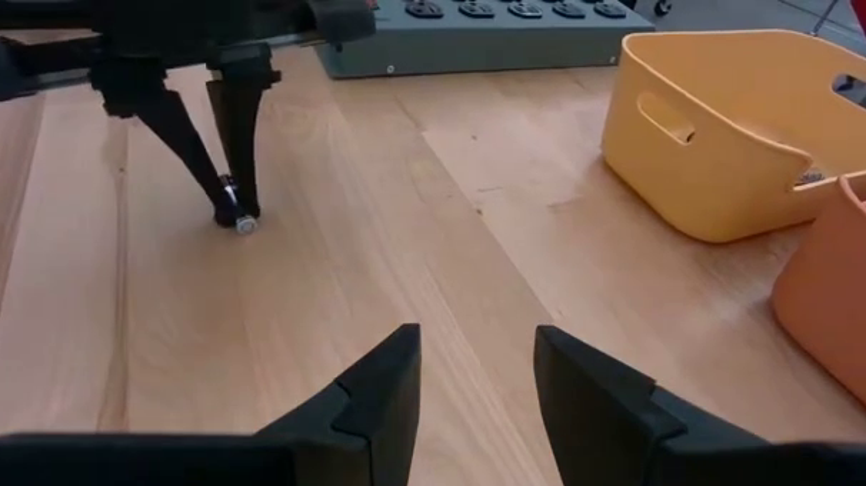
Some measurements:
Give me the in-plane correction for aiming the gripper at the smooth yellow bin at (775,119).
268 millimeters right / 31 millimeters up.
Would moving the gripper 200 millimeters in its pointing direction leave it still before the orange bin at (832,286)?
No.
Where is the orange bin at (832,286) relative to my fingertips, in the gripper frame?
168 millimeters right / 29 millimeters down / 95 millimeters forward.
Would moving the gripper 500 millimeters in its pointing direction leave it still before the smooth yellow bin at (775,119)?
No.
